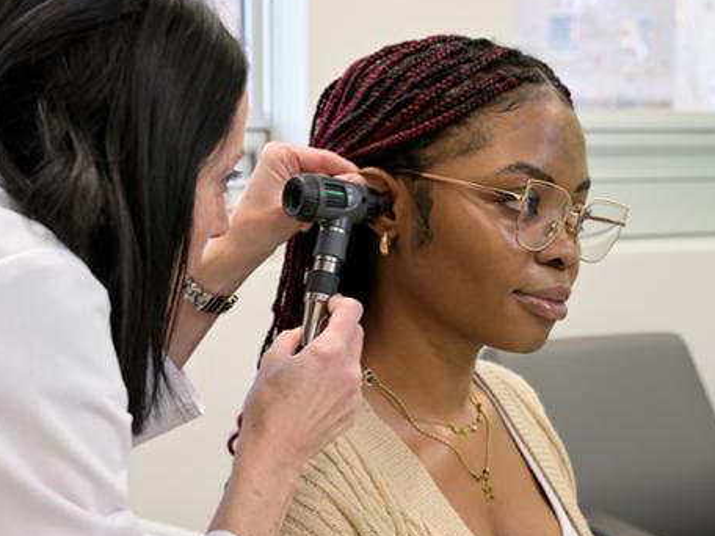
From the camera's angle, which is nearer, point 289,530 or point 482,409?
point 289,530

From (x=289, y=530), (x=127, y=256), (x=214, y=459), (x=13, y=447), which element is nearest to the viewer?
(x=13, y=447)

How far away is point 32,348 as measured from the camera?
61 cm

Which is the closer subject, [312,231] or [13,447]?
[13,447]

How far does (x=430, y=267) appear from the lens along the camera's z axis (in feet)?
3.51

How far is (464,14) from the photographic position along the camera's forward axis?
6.22 ft

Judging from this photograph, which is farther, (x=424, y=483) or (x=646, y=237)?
(x=646, y=237)

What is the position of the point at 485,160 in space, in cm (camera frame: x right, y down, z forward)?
(14, -12, 104)

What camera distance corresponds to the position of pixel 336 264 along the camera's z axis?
945 mm

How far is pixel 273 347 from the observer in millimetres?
911

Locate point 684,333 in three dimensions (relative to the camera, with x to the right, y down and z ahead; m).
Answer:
(0.79, 0.16, 2.34)

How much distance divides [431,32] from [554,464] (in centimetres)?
96

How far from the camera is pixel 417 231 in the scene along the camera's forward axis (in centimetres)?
107

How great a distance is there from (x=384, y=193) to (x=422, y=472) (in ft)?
1.03

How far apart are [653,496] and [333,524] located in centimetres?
125

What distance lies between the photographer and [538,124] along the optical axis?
1.06 metres

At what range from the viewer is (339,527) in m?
0.95

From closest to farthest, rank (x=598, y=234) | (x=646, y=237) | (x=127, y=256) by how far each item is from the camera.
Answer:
(x=127, y=256) < (x=598, y=234) < (x=646, y=237)

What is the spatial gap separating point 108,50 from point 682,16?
7.12ft

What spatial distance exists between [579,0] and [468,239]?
5.00ft

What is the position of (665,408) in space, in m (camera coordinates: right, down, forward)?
(0.66, 0.30, 2.08)

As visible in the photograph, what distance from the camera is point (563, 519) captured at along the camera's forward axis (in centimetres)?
119

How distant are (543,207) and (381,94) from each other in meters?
0.23
